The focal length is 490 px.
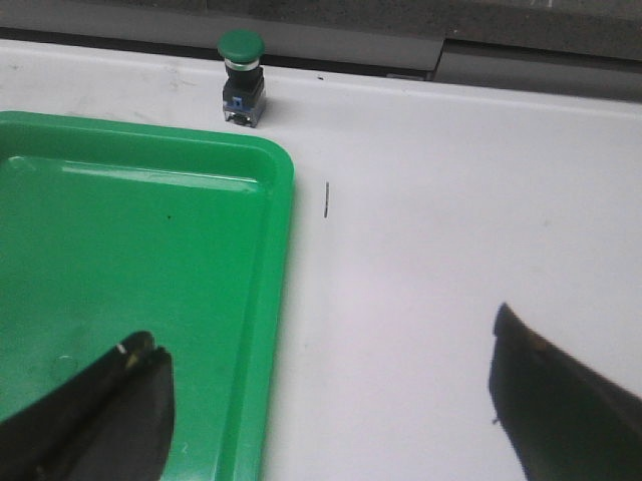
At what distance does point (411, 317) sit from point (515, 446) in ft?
0.844

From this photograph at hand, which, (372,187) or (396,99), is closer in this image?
(372,187)

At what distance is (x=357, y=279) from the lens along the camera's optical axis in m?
0.374

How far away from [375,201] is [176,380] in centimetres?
21.1

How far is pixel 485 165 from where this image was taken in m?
0.456

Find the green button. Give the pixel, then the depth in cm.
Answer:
(242, 76), 41.7 cm

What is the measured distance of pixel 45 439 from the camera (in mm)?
71

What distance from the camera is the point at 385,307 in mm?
362

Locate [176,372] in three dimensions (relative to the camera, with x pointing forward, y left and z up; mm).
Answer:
(319, 91, -92)

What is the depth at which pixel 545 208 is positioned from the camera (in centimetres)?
43.1

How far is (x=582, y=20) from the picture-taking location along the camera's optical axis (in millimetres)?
441

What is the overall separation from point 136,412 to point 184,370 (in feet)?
0.770

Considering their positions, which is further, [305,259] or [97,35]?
[97,35]

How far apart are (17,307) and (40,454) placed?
314 mm

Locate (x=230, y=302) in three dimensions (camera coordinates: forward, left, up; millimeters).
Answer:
(350, 62, -52)

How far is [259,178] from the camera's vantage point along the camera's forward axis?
0.412 meters

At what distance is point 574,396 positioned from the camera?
0.081m

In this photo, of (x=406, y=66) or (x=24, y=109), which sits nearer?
(x=24, y=109)
